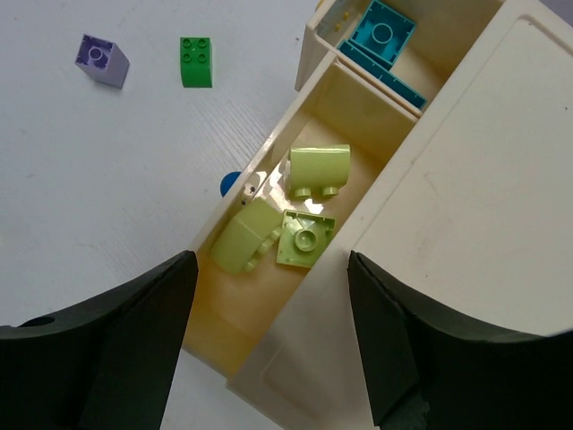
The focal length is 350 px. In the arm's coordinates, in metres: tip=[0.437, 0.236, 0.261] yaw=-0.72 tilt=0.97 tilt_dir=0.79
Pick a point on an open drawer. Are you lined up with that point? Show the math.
Open drawer: pixel (360, 114)
Going straight down, the gripper lands at: (267, 255)
Error right in the picture ≈ 0.047 m
Error up in the picture ≈ 0.076 m
Picture right, in the arm's axes = (cos(yaw), sin(yaw)) = (cos(-0.72), sin(-0.72)) = (0.752, -0.659)
Picture up, in the arm's axes = (-sin(yaw), cos(yaw)) = (0.659, 0.752)
Move = error right × picture right + error up × picture up = 0.047 × (0.752, -0.659) + 0.076 × (0.659, 0.752) = (0.085, 0.026) m
New position = tip + move = (0.437, 0.236) + (0.085, 0.026) = (0.522, 0.262) m
Distance to move = √(0.085² + 0.026²) = 0.089 m
Lined up (within 0.02 m)? 0.089 ≥ 0.02, so no
